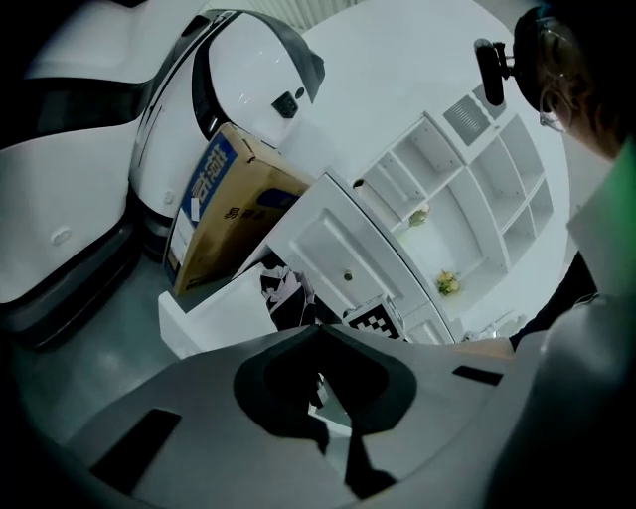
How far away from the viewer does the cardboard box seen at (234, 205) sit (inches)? 13.9
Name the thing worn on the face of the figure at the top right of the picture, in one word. Glasses
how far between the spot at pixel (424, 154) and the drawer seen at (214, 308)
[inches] 46.9
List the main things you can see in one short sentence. There are white and black robot-like machines, a cardboard box, a white cabinet with an open drawer, white shelves, small plants and a person wearing glasses.
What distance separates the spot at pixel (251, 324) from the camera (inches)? 14.1
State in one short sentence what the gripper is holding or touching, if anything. The gripper does not appear to be holding anything.
